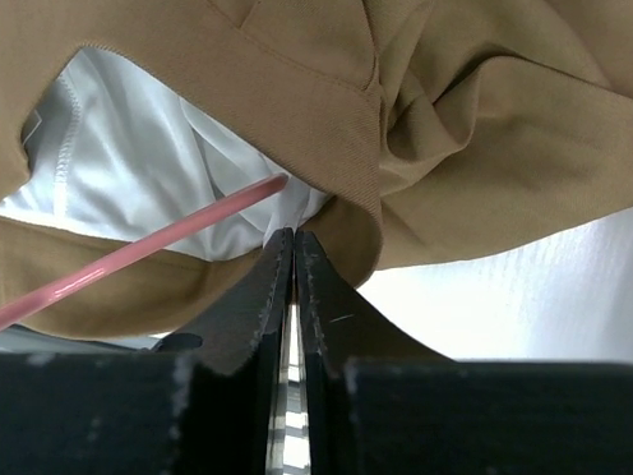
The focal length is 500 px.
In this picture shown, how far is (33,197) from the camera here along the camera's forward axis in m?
0.214

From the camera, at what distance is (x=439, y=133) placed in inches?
7.74

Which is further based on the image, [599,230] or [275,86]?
[599,230]

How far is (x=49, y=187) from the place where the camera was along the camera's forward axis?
0.210 meters

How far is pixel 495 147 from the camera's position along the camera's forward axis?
213 mm

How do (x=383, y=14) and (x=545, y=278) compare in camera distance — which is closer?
(x=383, y=14)

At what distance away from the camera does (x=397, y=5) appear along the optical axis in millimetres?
175

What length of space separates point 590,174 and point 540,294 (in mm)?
67

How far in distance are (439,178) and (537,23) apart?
0.225 ft

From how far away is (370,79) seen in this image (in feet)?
0.578

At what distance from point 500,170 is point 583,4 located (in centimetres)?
6.8

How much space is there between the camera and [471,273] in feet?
0.804

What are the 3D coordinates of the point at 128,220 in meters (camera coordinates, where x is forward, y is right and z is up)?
(0.216, -0.085, 0.009)

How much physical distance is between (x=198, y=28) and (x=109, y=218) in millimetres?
105

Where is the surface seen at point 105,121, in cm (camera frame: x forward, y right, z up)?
(20.1, -8.9, 4.9)

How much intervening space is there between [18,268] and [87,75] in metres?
0.101

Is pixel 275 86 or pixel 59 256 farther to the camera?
pixel 59 256

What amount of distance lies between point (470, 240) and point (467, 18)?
3.62 inches

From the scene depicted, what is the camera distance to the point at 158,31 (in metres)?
0.139

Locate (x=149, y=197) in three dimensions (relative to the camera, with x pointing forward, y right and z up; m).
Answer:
(0.212, -0.073, 0.019)

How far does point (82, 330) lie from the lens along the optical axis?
234 millimetres
